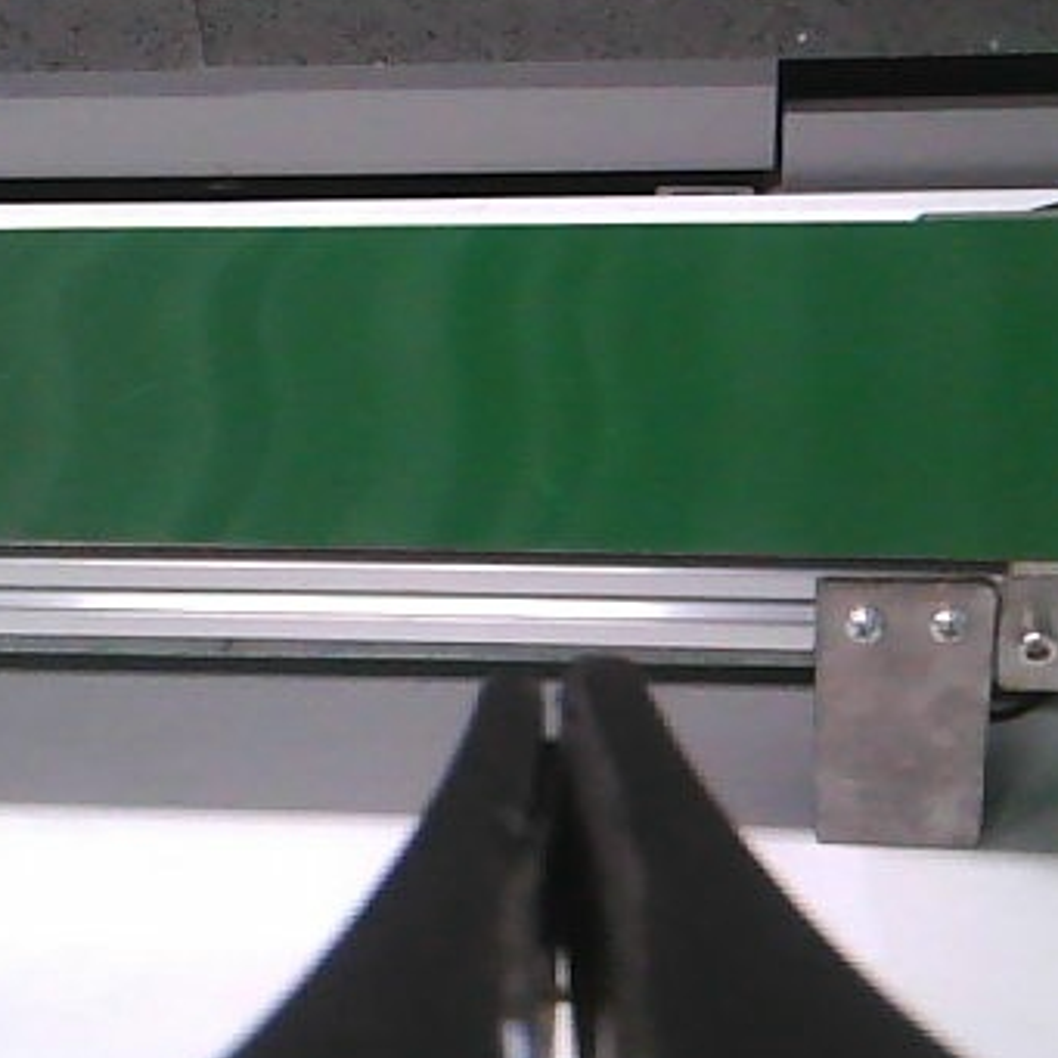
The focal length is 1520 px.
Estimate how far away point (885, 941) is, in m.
0.298
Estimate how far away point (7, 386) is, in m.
0.365
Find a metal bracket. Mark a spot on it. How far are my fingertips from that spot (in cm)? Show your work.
Where the fingertips would meet: at (584, 786), depth ≈ 11.7 cm
Metal bracket: at (904, 643), depth ≈ 29.2 cm
Ahead = object depth - fingertip depth = 29.2 - 11.7 = 17.5 cm
Right of the fingertips ≈ 6.5 cm
Down from the fingertips ≈ 2.1 cm
Total distance = √(ahead² + right² + down²) = √(17.5² + 6.5² + 2.1²) = 18.8 cm
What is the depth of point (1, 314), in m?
0.397
